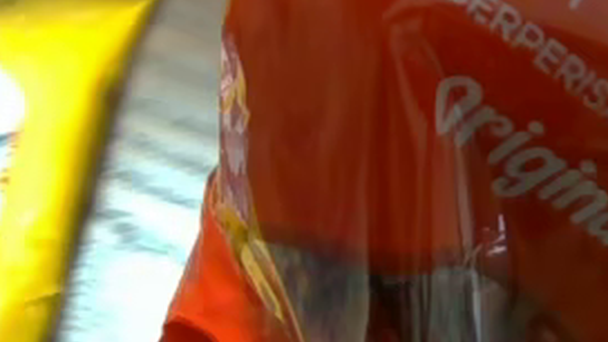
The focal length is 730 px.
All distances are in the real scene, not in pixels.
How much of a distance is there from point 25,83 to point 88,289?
63 mm

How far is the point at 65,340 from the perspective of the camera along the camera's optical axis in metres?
0.206

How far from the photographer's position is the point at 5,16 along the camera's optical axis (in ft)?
0.537

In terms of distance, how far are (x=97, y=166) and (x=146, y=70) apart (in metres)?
0.028

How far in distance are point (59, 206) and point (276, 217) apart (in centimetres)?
9.3

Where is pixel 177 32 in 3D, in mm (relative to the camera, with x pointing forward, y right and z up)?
(178, -29, 33)

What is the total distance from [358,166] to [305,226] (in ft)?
0.037

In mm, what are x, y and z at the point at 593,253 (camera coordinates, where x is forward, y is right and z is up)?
(110, 46, -13)

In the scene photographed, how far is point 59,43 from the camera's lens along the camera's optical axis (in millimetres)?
165

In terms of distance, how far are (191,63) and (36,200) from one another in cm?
4.7

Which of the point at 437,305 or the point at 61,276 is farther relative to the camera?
the point at 61,276

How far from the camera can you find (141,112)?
18.5 cm

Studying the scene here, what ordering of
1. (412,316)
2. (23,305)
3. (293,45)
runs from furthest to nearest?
1. (23,305)
2. (293,45)
3. (412,316)

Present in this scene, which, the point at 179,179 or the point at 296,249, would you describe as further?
the point at 179,179

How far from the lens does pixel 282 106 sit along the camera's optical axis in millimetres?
109

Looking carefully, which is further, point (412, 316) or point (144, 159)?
point (144, 159)

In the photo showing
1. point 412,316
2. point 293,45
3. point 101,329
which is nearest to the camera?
point 412,316

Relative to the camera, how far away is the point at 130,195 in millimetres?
192

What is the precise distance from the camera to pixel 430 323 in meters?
0.089

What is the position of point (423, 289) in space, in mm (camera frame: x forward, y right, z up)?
(91, 15, -15)

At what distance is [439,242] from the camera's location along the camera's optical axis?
0.094m

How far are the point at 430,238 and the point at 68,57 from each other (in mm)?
104

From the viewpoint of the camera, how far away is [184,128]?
0.185 m
